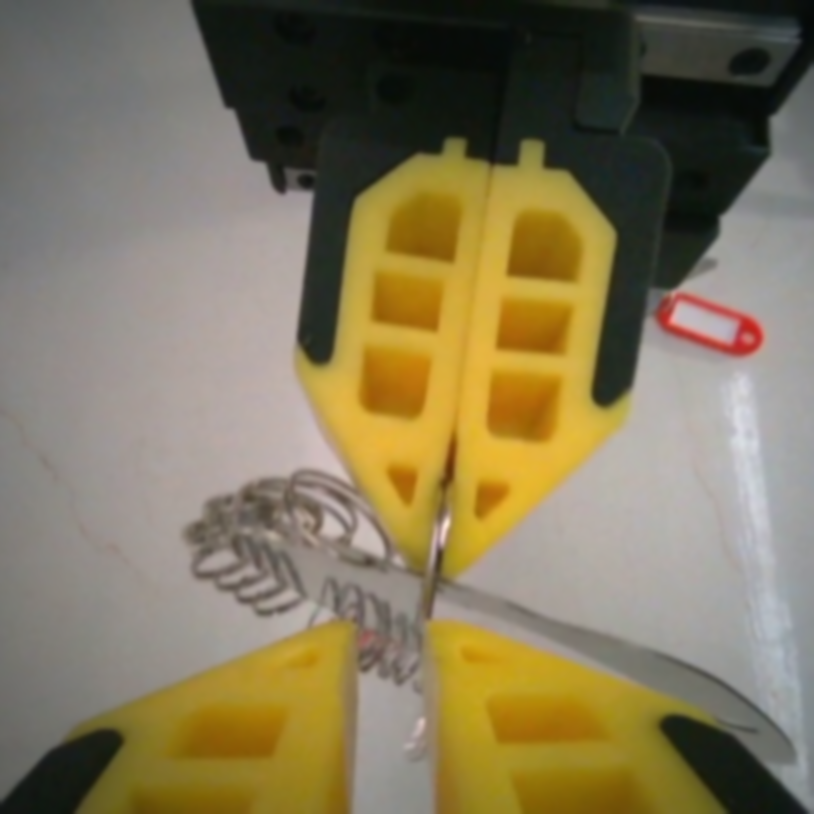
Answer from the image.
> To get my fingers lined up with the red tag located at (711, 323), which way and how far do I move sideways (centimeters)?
15.5 to the right
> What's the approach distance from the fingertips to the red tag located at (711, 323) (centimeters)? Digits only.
23.2
